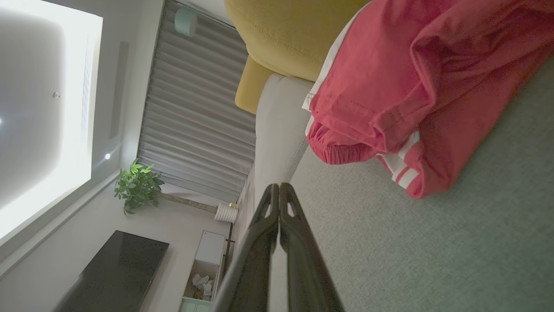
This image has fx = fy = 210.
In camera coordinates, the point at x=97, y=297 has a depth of 2.11 m.
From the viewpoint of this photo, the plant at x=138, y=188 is 3.27 m away.
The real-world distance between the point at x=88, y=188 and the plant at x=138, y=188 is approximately 0.81 m.
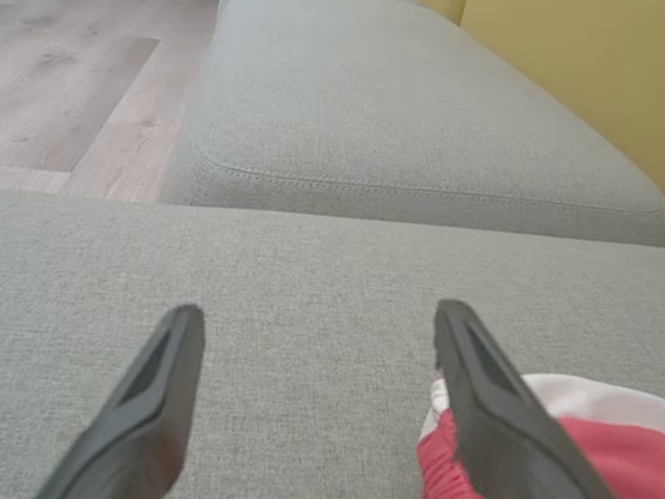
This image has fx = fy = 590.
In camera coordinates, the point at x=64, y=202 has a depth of 0.40 m.
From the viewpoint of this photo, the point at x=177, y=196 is 0.59 m away.
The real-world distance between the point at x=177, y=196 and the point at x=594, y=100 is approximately 0.65 m.
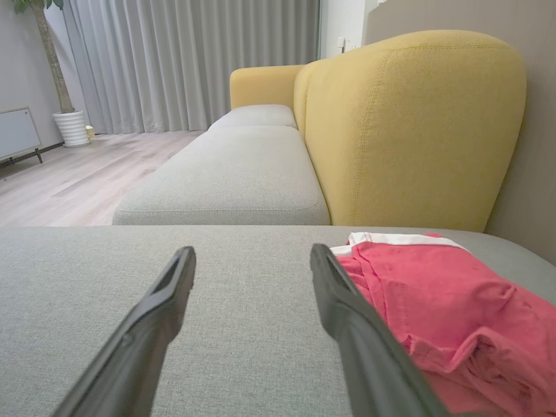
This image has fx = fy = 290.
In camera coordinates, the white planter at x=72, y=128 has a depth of 3.01 m.
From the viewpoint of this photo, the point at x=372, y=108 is 0.56 m away.
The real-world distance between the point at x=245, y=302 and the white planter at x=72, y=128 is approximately 3.66 m.
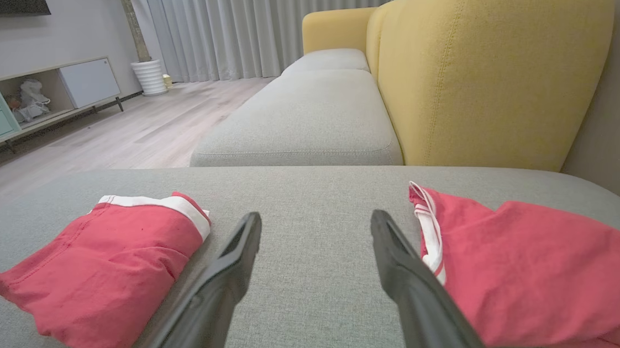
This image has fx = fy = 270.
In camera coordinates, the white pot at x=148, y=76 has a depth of 3.22 m.
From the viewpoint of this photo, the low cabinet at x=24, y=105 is 2.05 m away.
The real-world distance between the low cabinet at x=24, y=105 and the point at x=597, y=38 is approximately 3.13 m.
